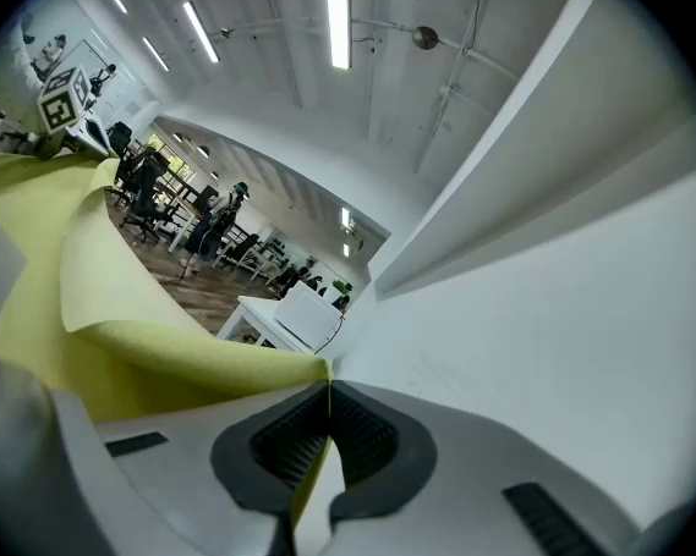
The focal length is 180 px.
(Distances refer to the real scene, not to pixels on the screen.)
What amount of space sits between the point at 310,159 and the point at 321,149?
235 millimetres

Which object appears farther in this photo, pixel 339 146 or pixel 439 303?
pixel 339 146

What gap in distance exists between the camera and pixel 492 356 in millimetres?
210

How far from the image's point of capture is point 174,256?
2136 millimetres

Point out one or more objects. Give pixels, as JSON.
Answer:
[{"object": "cloth", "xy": [126, 324]}]

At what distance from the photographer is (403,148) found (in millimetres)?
2257

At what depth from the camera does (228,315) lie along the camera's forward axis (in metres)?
2.082

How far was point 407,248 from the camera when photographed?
0.899 metres

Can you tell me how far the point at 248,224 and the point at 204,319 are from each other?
142.04 inches

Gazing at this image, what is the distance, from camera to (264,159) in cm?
253.4

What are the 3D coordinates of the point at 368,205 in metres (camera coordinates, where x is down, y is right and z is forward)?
(-0.883, 0.259, 2.198)

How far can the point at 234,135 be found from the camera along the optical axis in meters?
2.478

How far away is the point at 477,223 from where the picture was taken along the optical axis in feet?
1.593

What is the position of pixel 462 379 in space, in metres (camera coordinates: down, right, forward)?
(0.147, 0.173, 0.229)

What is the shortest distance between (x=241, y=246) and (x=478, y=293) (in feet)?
15.554

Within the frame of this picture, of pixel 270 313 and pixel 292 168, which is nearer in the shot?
pixel 270 313

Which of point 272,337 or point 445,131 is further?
point 445,131

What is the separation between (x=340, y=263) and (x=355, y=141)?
2894mm
